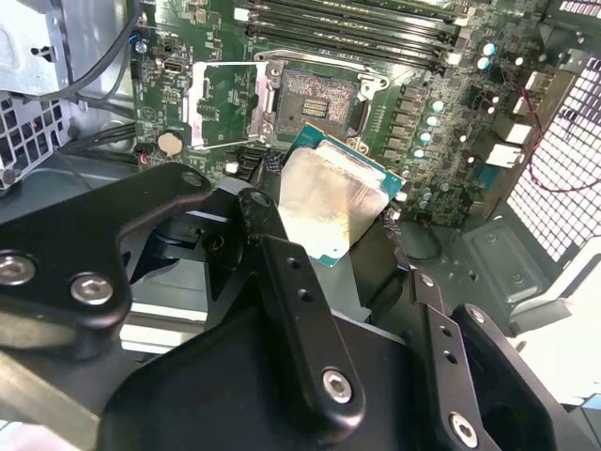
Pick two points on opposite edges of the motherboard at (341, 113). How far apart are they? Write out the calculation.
True size ≈ 30.7 cm
Edges: (136, 113), (531, 113)
Size in pixels = 531 - 136 = 395 px
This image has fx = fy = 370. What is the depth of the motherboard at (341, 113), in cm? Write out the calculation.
Depth = focal length · true size / size in pixels = 370 · 30.7 / 395 = 28.8 cm
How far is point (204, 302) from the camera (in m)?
0.226
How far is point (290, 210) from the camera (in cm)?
14.7
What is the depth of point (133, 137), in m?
0.328
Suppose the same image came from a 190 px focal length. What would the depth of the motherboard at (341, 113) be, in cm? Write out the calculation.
Depth = focal length · true size / size in pixels = 190 · 30.7 / 395 = 14.8 cm
